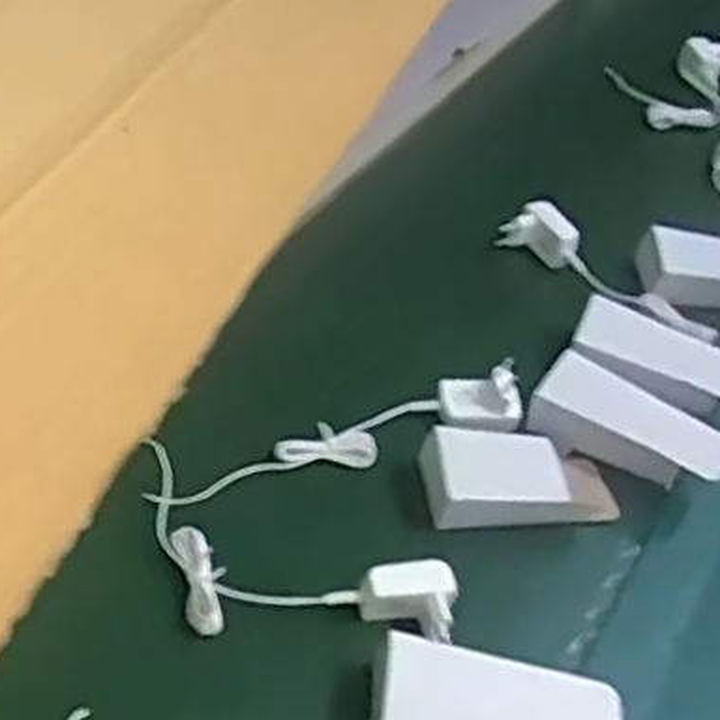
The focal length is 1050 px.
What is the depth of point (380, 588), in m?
0.683
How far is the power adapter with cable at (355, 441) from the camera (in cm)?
79.4
